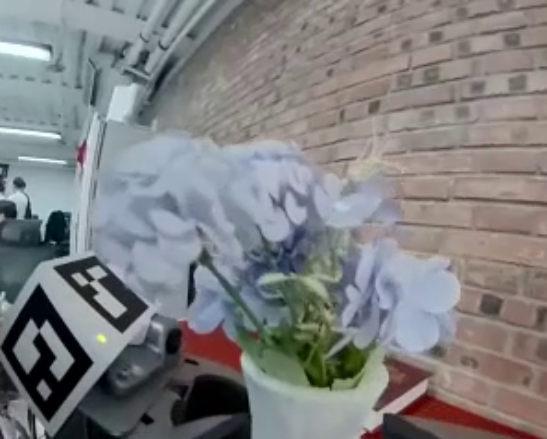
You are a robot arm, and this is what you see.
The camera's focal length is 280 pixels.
Please tell me the depth of the spot at pixel (477, 159) as seen from the camera.
Close to 495 mm.
Checking: how far is the spot at pixel (325, 334) from my camera right now?
Approximately 103 mm.
depth from camera for the spot at pixel (512, 391)
The spot at pixel (512, 391) sits about 342 mm away.
